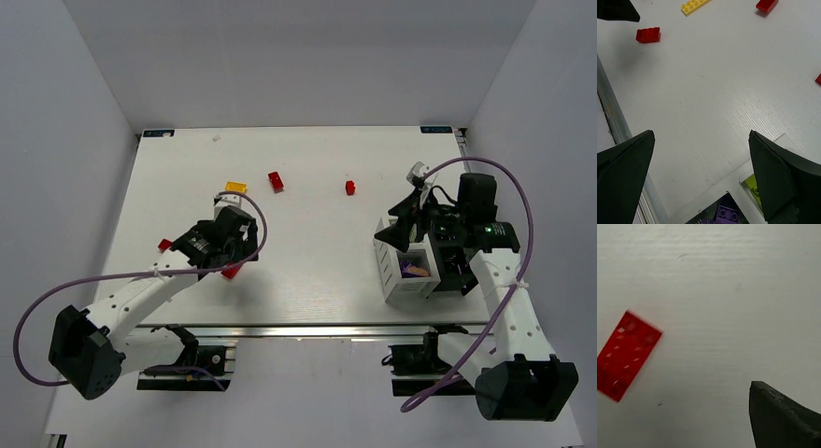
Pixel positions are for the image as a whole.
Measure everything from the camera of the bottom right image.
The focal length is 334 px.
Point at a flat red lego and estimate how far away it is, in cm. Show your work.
Pixel: (622, 355)
Edges: (600, 392), (645, 321)
Size in the image = √((645 - 600)² + (392 - 321)²) = 84 px
Physical size ≈ 6.3 cm
Distance from the camera = focal length × physical size / size in the image = 334 × 6.3 / 84 = 25.0 cm
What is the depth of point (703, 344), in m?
0.264
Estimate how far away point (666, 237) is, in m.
0.251
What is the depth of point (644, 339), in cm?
24.5
